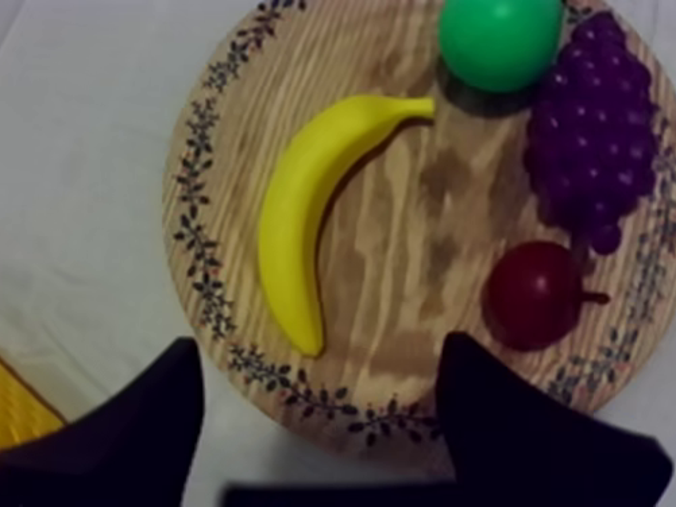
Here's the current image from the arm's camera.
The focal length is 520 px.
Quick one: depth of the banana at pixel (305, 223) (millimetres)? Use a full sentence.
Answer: The banana at pixel (305, 223) has a depth from the camera of 284mm.
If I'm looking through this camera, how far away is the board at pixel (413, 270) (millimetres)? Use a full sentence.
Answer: The board at pixel (413, 270) appears at a camera distance of 295mm.
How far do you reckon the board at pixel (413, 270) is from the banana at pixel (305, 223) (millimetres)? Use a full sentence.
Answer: The distance of the board at pixel (413, 270) from the banana at pixel (305, 223) is about 67mm.
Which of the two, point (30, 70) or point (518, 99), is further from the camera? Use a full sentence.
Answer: Between point (30, 70) and point (518, 99), the more distant from the lens is point (30, 70).
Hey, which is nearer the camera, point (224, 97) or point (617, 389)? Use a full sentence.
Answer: Looking at point (224, 97) and point (617, 389), what sits nearer the lens is point (617, 389).
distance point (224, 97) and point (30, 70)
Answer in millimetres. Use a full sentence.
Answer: The distance of point (224, 97) from point (30, 70) is about 236mm.
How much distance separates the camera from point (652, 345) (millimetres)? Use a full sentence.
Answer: The image puts point (652, 345) at a depth of 240mm.
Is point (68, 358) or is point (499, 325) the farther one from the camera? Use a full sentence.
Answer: As for point (68, 358) and point (499, 325), the farther away is point (68, 358).
